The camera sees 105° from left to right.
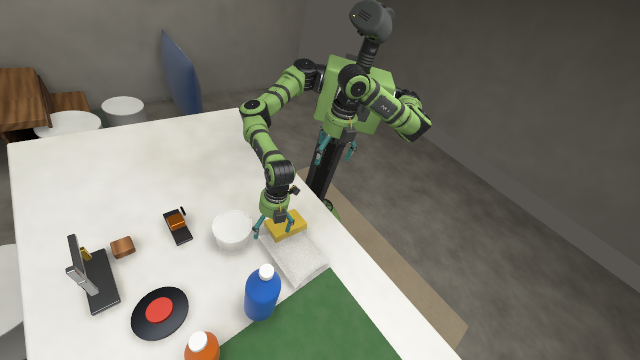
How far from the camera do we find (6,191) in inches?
62.69

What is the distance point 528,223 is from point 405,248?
1.712 metres

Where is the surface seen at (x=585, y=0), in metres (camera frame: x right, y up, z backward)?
(2.565, 1.734, -2.366)

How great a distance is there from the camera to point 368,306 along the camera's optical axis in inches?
31.61

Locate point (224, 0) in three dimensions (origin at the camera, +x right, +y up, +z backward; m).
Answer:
(-0.927, 1.743, -2.379)

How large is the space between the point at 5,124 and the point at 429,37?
4.356 meters

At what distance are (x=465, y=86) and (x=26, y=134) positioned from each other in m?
4.616

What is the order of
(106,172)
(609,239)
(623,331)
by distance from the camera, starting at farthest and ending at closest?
(609,239) > (623,331) > (106,172)

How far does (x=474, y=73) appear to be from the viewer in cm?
323.2

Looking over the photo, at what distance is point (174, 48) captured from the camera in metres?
2.066

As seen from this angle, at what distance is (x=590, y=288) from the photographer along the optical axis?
225.5 cm

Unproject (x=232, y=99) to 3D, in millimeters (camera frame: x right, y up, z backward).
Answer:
(-1062, 978, -2975)

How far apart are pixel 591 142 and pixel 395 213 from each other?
2.346 m

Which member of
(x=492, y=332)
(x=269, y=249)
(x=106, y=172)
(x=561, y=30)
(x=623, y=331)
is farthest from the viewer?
(x=561, y=30)

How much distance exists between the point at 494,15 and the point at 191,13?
334.4 centimetres

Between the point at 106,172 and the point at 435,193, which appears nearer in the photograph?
the point at 106,172

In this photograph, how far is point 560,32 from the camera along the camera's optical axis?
8.373 ft

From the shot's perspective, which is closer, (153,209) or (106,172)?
(153,209)

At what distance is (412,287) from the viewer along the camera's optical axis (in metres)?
1.815

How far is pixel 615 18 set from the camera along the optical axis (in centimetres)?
227.1

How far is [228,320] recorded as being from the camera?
682 millimetres

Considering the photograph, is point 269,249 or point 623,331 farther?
point 623,331

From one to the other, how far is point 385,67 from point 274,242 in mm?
4132
